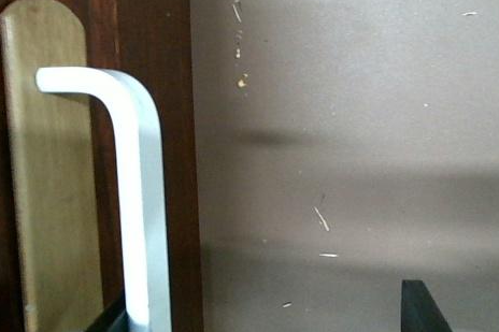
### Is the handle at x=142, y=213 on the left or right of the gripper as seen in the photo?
Left

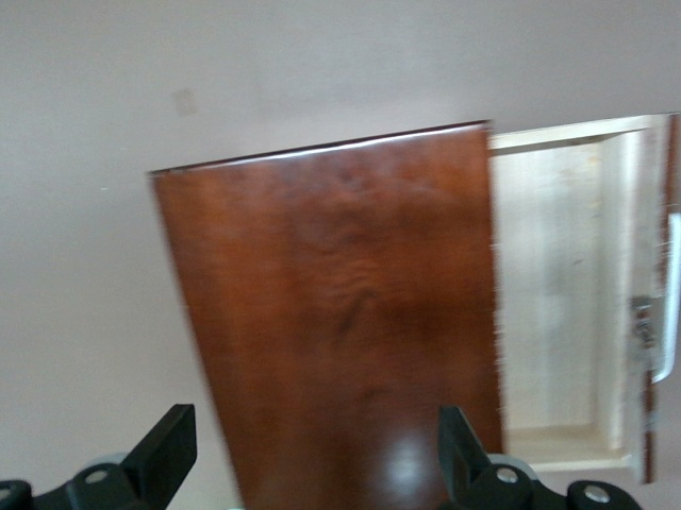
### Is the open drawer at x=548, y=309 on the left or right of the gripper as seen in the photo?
Right

